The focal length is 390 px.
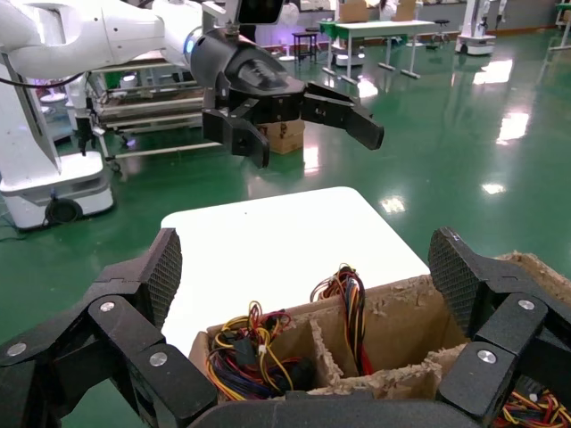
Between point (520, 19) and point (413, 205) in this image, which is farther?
point (520, 19)

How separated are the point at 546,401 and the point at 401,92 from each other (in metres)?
4.12

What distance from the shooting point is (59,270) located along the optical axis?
6.243ft

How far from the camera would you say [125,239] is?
2.12 m

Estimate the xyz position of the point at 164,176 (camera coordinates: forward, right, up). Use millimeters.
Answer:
(2736, -855, 262)

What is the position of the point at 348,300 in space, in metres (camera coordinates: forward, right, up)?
(0.400, 0.064, -0.089)

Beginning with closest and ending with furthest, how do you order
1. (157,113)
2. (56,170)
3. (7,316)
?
(7,316), (56,170), (157,113)

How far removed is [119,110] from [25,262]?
3.655ft

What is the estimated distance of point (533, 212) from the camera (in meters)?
2.15

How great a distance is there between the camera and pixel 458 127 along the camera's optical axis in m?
3.23

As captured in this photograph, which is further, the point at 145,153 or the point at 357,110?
the point at 145,153

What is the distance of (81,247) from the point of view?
6.762 feet

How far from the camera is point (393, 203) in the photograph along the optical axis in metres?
2.26

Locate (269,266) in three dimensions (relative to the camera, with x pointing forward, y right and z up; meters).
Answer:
(0.825, -0.034, -0.111)

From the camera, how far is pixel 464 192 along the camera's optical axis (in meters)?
2.35

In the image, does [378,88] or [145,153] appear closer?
[145,153]

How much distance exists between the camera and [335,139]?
10.164 feet

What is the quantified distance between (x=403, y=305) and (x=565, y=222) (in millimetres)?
2117

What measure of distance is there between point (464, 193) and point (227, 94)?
226.0 centimetres

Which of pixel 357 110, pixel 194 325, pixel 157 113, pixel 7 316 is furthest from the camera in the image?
pixel 157 113

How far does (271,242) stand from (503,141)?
271.5 centimetres

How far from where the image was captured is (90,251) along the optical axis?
2.03 meters

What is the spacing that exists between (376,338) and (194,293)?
16.96 inches
